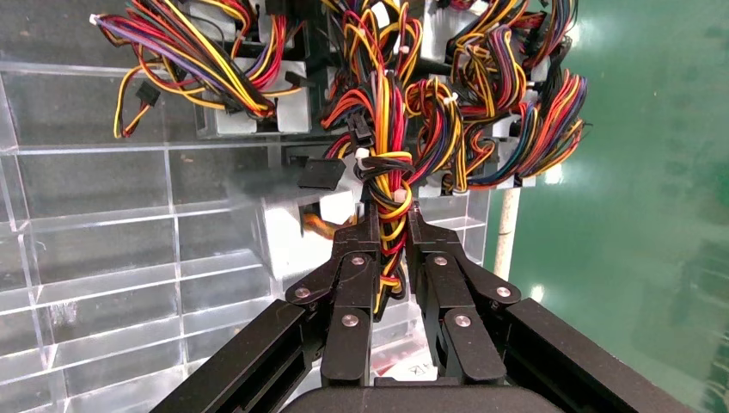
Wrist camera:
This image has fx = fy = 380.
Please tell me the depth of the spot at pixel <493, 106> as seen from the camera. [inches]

14.8 inches

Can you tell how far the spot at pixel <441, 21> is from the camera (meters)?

0.409 meters

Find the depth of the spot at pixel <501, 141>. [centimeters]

51.5 centimeters

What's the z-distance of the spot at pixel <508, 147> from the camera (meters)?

0.512 meters

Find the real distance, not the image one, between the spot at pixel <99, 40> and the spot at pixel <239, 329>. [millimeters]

383 millimeters

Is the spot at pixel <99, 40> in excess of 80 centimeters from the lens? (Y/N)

N

